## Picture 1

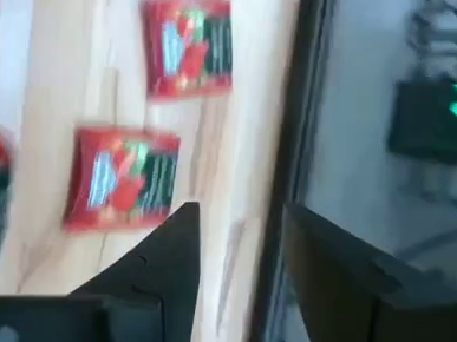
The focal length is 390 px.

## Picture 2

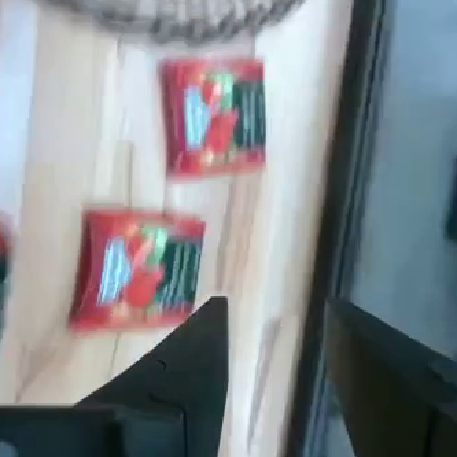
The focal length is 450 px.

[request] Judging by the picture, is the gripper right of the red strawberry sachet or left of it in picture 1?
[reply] Right
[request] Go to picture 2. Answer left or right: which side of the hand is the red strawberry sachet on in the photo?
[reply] Left
